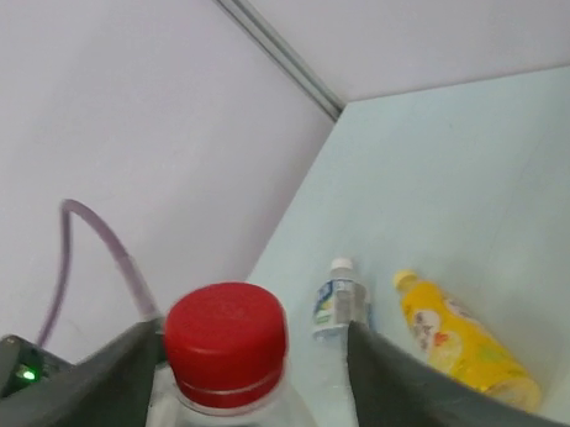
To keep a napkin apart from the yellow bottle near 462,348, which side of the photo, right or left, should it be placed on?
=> Left.
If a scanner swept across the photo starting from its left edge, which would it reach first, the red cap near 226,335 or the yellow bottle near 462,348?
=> The red cap.
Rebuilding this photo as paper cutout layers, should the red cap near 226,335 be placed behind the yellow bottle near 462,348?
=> No.
